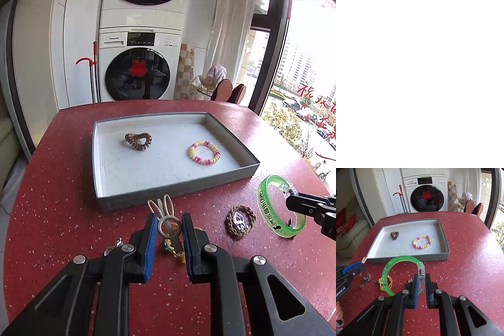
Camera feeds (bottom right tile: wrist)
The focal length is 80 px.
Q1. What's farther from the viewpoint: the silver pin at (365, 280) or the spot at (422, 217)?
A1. spot at (422, 217)

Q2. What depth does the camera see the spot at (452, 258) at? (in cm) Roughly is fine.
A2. 24

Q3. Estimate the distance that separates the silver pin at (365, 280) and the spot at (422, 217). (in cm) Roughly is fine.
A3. 43

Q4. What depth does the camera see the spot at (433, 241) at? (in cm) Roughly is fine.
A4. 29

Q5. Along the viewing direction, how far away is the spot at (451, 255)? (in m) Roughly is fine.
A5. 0.25

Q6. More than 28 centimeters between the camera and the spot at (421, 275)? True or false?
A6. false

